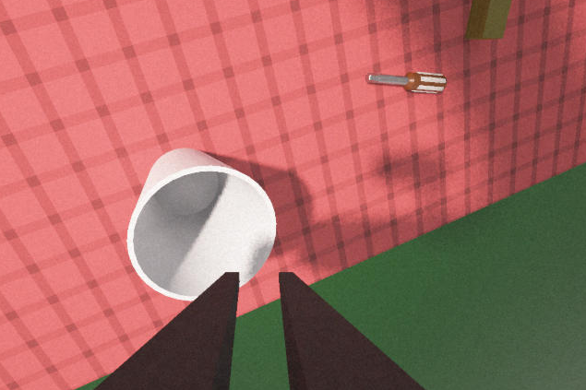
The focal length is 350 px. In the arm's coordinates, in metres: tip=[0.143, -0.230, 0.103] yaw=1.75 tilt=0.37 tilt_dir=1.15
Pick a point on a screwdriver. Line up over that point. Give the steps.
Screwdriver: pixel (412, 81)
Spot straight below the gripper: (202, 174)
Offset right in the image ≈ 0.190 m
Offset up in the image ≈ 0.071 m
Image right, in the arm's axes = (cos(yaw), sin(yaw)) = (cos(1.75), sin(1.75)) = (-0.178, 0.984)
Image up, in the arm's axes = (-sin(yaw), cos(yaw)) = (-0.984, -0.178)
Move = offset right * image right + offset up * image up = 0.190 * (-0.178, 0.984) + 0.071 * (-0.984, -0.178) = (-0.104, 0.174) m
Target = tip + move = (0.143, -0.230) + (-0.104, 0.174) = (0.039, -0.056) m
Length of the move = sqrt((-0.104)^2 + 0.174^2) = 0.203 m
Already lined up (within 0.02 m)? 0.203 >= 0.02, so no
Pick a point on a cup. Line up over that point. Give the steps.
Cup: pixel (198, 225)
Spot straight below the gripper: (202, 174)
Offset right in the image ≈ -0.008 m
Offset up in the image ≈ -0.036 m
Image right, in the arm's axes = (cos(yaw), sin(yaw)) = (cos(1.75), sin(1.75)) = (-0.178, 0.984)
Image up, in the arm's axes = (-sin(yaw), cos(yaw)) = (-0.984, -0.178)
Move = offset right * image right + offset up * image up = -0.008 * (-0.178, 0.984) + (-0.036) * (-0.984, -0.178) = (0.037, -0.001) m
Target = tip + move = (0.143, -0.230) + (0.037, -0.001) = (0.180, -0.231) m
Length of the move = sqrt(0.037^2 + (-0.001)^2) = 0.037 m
Already lined up (within 0.02 m)? 0.037 >= 0.02, so no
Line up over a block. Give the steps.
Block: pixel (489, 13)
Spot straight below the gripper: (202, 174)
Offset right in the image ≈ 0.257 m
Offset up in the image ≈ 0.127 m
Image right, in the arm's axes = (cos(yaw), sin(yaw)) = (cos(1.75), sin(1.75)) = (-0.178, 0.984)
Image up, in the arm's axes = (-sin(yaw), cos(yaw)) = (-0.984, -0.178)
Move = offset right * image right + offset up * image up = 0.257 * (-0.178, 0.984) + 0.127 * (-0.984, -0.178) = (-0.171, 0.230) m
Target = tip + move = (0.143, -0.230) + (-0.171, 0.230) = (-0.028, 0.000) m
Length of the move = sqrt((-0.171)^2 + 0.230^2) = 0.287 m
Already lined up (within 0.02 m)? 0.287 >= 0.02, so no
